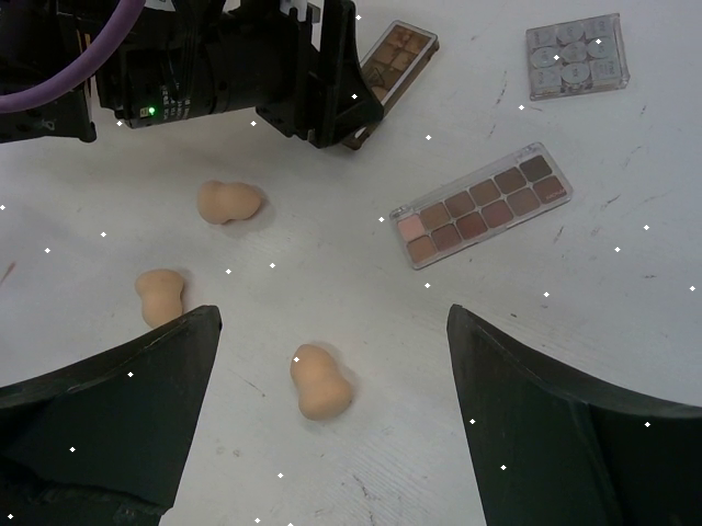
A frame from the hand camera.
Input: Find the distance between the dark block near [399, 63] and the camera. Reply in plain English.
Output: The z-distance from the camera to the dark block near [399, 63] is 393 mm.
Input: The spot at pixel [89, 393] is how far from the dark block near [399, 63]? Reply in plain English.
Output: A string stretched from the dark block near [399, 63] to the spot at pixel [89, 393] would measure 392 mm.
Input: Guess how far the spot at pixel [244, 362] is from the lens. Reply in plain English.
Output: The distance between the lens and the spot at pixel [244, 362] is 357 mm.
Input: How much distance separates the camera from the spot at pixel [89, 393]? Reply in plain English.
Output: The distance from the camera to the spot at pixel [89, 393] comes out to 77 mm.
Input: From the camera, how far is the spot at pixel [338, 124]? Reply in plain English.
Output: The distance from the camera to the spot at pixel [338, 124] is 339 mm.
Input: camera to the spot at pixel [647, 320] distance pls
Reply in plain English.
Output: Looking through the camera, the spot at pixel [647, 320] is about 279 mm away.
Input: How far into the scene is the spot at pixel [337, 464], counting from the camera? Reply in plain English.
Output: The spot at pixel [337, 464] is at a depth of 310 mm.
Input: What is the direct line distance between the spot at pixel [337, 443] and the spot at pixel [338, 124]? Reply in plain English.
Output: Straight-line distance, the spot at pixel [337, 443] to the spot at pixel [338, 124]: 244 mm.
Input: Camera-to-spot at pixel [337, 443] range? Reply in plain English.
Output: Along the camera's viewing axis, the spot at pixel [337, 443] is 315 mm out.
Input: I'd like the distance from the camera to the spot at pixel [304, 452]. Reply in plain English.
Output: The distance from the camera to the spot at pixel [304, 452] is 320 mm.
